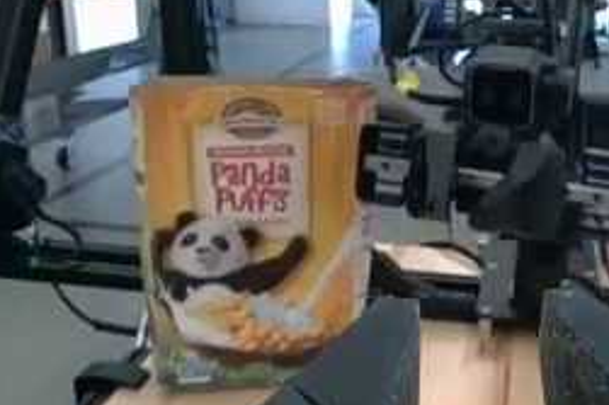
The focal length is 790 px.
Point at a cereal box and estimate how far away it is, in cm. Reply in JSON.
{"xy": [255, 248], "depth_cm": 64.7}
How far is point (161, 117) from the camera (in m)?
0.600
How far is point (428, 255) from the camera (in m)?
0.947
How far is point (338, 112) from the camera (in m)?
0.621
